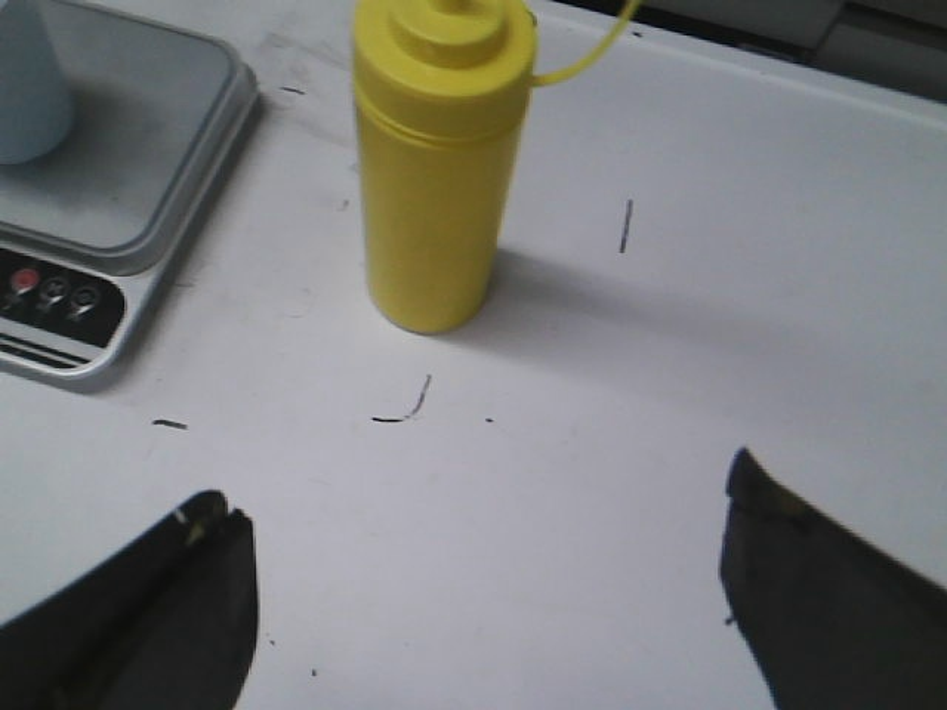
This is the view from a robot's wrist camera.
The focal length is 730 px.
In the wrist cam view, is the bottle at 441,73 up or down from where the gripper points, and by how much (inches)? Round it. 3 inches up
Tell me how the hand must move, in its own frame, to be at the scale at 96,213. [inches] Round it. 7 inches to the left, 0 inches up, 9 inches forward
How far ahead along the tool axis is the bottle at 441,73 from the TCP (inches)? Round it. 6 inches
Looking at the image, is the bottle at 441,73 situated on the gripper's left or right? left
